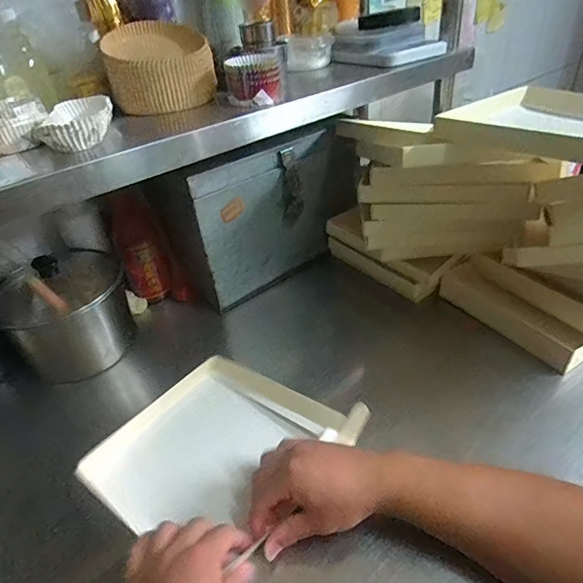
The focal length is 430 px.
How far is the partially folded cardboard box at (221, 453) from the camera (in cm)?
52.0
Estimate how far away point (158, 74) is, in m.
0.57
